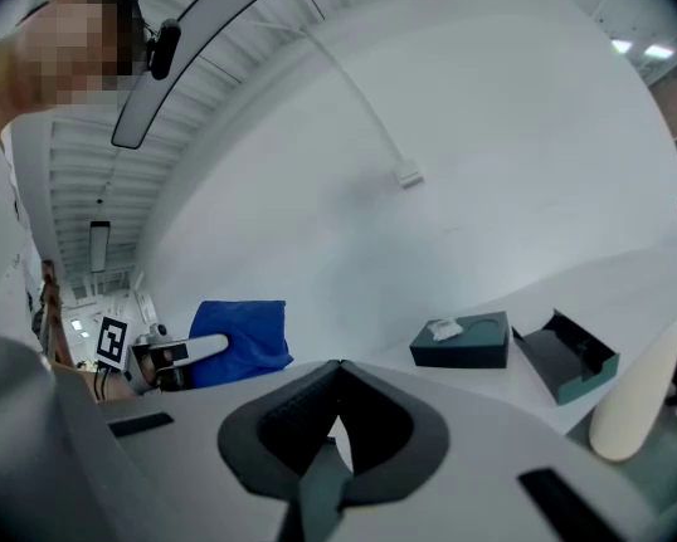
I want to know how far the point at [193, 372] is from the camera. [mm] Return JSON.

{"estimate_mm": 197}

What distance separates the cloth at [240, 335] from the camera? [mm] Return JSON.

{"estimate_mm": 221}

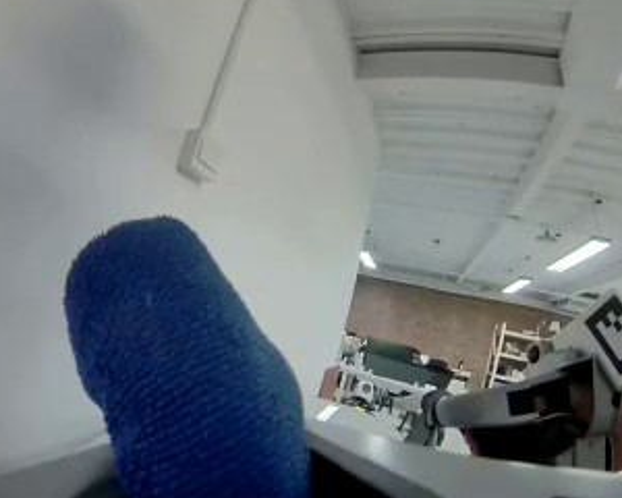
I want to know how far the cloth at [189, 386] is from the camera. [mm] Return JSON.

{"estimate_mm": 56}

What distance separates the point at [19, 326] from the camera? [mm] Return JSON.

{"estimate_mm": 306}

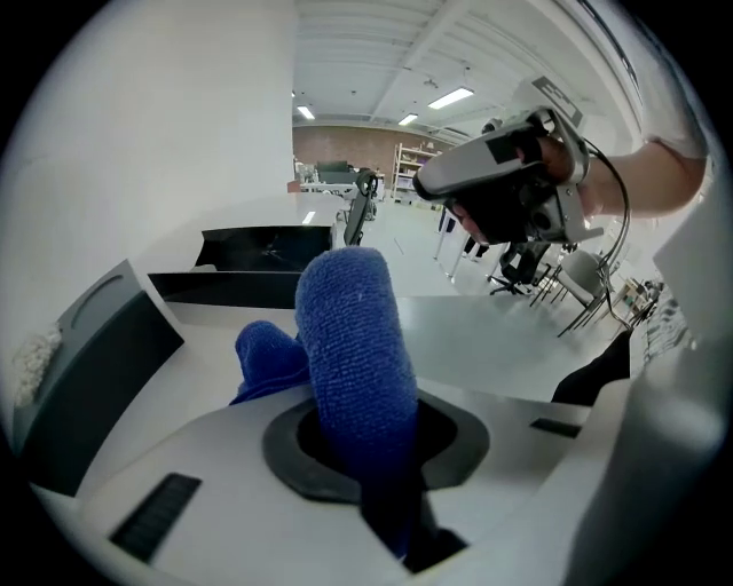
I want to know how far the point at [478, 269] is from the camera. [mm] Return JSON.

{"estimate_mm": 2557}

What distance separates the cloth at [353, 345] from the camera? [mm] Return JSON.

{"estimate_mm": 63}

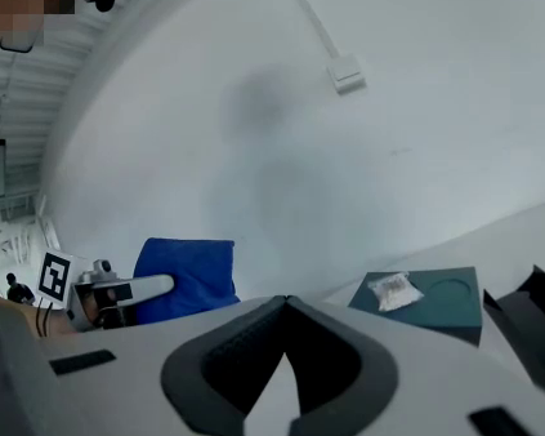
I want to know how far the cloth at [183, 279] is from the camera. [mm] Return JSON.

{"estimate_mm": 231}

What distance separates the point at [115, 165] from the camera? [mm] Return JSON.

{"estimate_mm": 862}

